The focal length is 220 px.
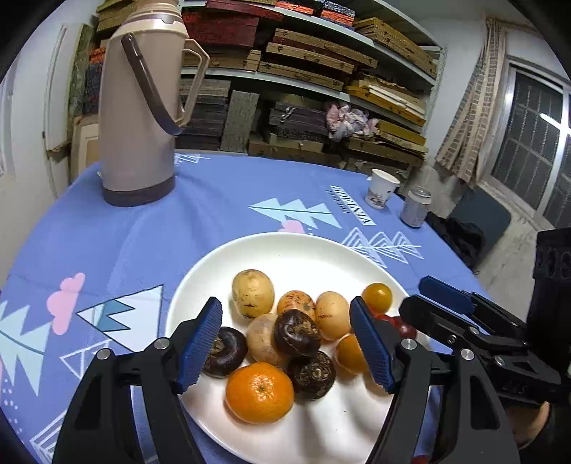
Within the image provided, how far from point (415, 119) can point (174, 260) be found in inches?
69.08

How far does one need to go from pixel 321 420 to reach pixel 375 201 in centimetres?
47.9

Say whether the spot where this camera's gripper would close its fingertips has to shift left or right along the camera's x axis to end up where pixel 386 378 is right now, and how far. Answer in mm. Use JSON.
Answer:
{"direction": "right", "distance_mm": 36}

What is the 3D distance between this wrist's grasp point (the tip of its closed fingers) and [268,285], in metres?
0.057

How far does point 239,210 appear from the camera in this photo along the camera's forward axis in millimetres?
357

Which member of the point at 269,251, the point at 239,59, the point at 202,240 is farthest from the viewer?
the point at 239,59

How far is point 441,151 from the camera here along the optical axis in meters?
1.234

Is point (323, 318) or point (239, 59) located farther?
point (239, 59)

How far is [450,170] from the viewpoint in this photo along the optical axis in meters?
1.176

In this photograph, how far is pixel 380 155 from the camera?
4.312ft

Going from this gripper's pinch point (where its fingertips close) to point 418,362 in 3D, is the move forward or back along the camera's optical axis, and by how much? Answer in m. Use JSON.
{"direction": "back", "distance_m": 0.071}

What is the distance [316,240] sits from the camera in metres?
0.276

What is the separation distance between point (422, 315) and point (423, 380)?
0.067 meters

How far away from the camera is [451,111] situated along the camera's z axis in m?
1.096

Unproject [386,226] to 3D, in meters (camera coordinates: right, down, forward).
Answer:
(0.217, -0.035, 0.440)

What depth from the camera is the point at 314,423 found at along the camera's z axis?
130mm

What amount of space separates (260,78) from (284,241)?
3.859 ft

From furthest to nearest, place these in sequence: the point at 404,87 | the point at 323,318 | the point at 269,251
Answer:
the point at 404,87, the point at 269,251, the point at 323,318

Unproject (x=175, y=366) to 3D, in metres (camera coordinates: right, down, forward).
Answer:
(-0.040, 0.045, 0.063)

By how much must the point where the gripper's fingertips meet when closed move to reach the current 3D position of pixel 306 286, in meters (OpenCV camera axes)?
(0.023, 0.015, 0.119)

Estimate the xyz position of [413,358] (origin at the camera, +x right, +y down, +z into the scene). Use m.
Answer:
(0.046, 0.042, 0.062)

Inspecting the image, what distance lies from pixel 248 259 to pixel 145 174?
0.778 ft

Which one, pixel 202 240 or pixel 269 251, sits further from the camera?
pixel 202 240

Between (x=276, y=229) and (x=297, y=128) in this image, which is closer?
(x=276, y=229)

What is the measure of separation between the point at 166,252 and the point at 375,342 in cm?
25.5

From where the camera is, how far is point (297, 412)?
137mm

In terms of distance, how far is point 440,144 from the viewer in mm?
1275
